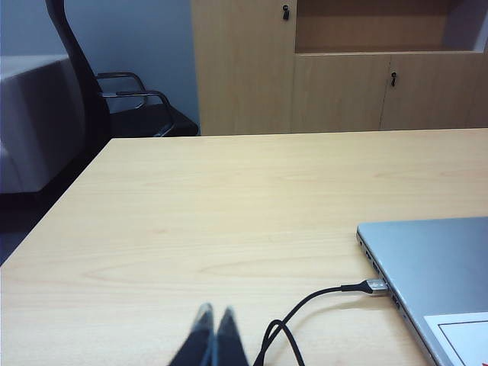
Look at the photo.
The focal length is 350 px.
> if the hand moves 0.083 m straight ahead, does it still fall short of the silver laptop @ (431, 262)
yes
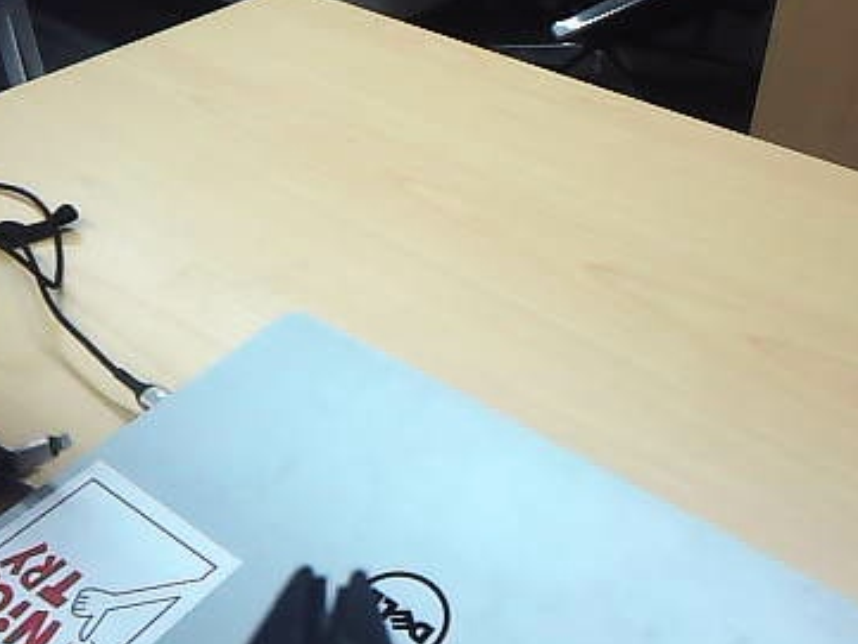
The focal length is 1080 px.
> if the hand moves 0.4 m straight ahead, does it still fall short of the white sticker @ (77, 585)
no
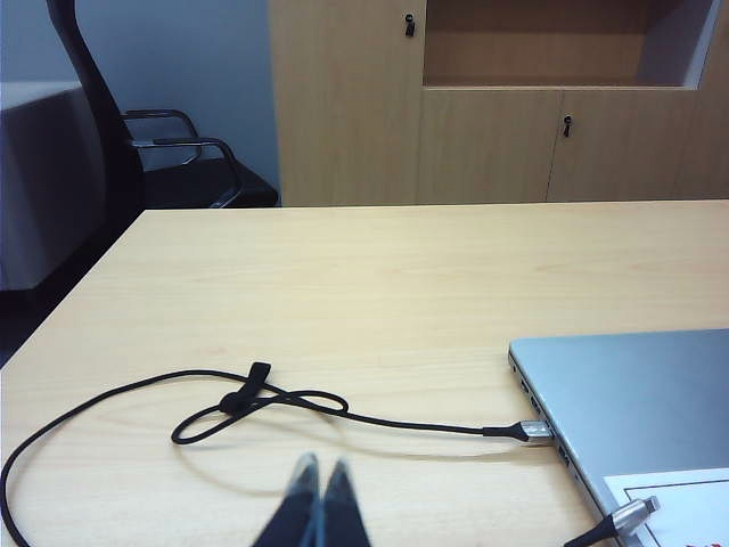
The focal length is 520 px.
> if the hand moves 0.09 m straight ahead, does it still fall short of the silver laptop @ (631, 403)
yes
